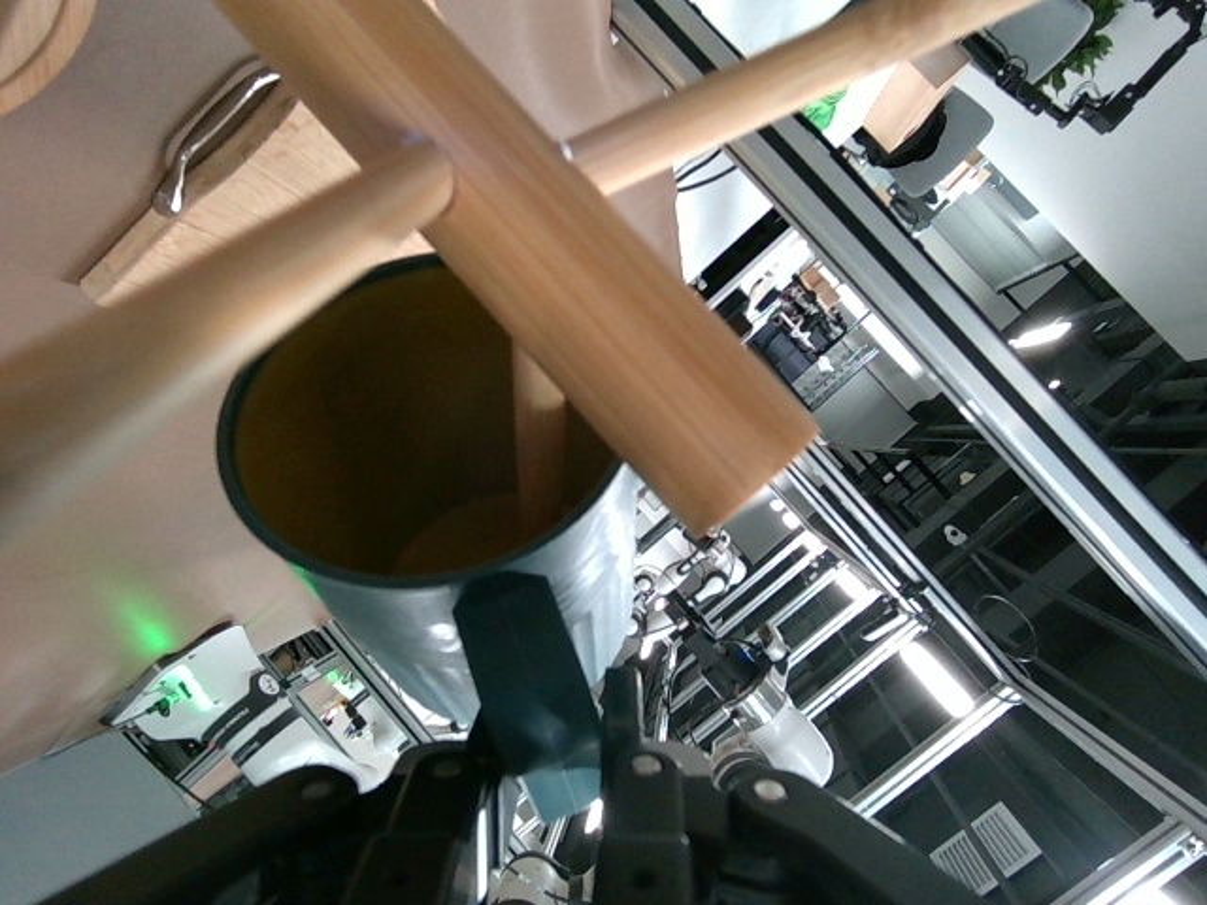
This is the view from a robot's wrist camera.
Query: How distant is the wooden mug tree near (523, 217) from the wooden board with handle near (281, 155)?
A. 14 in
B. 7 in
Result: A.
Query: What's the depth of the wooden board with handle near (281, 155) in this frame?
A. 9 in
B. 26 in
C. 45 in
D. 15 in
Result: D.
